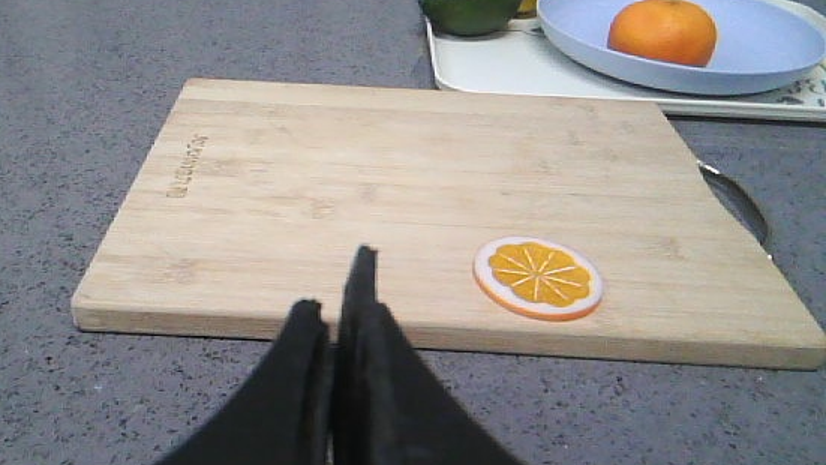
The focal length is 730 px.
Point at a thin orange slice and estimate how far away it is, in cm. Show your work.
Position in the image: (540, 276)
Edges: (474, 263), (601, 295)
Size in pixels = √((601 − 474)² + (295 − 263)²) = 131 px
Actual size ≈ 5.7 cm
Distance from the camera = focal length × actual size / size in pixels = 730 × 5.7 / 131 = 31.8 cm
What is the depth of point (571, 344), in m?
0.319
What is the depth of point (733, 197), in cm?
43.9
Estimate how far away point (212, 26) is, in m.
0.660
